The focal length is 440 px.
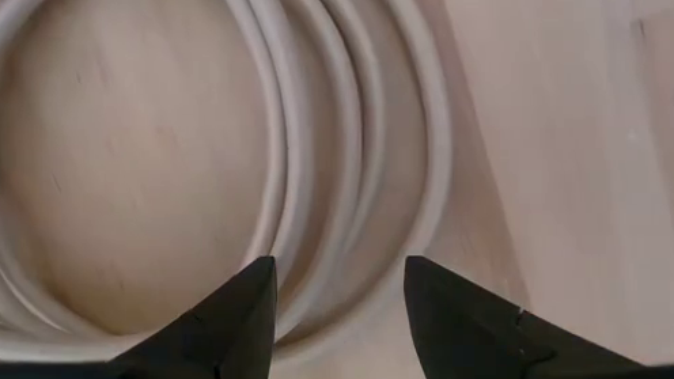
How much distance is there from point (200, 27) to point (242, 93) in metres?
0.021

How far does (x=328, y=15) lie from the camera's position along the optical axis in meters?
0.120

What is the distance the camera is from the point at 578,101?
12.9 cm

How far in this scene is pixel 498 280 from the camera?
0.135m

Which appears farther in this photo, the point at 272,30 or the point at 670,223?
the point at 670,223

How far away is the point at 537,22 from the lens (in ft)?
0.412

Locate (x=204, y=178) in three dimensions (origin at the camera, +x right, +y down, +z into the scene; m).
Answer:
(-0.039, -0.003, 0.125)

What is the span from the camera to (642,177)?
0.133m

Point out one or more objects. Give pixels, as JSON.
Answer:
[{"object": "cable coil", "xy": [298, 159]}]

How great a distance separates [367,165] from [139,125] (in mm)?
66

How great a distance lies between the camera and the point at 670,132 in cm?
13.2

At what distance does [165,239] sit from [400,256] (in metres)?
0.069

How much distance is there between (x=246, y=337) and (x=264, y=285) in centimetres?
1.6

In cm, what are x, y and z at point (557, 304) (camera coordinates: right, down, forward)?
(6.6, 3.5, 13.7)

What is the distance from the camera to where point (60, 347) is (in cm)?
11.5

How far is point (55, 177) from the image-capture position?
0.122 m
